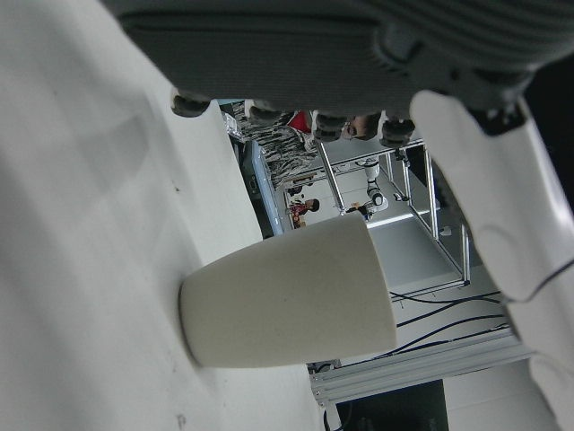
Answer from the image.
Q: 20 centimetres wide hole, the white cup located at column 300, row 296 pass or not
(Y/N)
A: Y
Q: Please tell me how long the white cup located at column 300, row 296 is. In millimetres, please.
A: 108 millimetres
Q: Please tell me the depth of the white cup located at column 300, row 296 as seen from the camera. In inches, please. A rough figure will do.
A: 8 inches
